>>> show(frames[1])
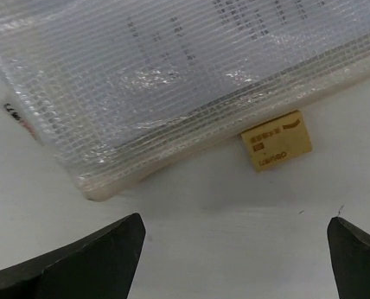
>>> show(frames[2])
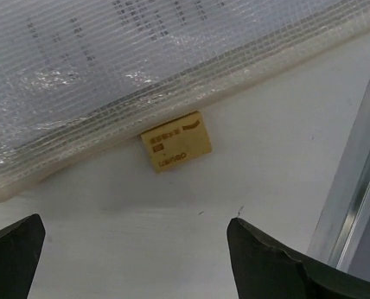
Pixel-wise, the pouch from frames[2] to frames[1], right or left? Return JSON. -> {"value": "right"}
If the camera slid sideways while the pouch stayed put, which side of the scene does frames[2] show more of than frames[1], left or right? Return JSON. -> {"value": "right"}
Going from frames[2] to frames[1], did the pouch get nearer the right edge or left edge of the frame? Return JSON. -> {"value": "right edge"}
